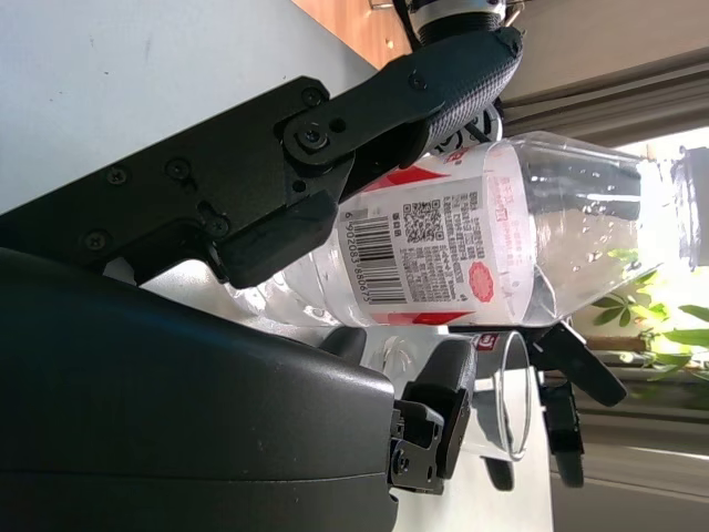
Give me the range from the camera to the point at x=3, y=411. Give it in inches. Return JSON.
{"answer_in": 1.8}
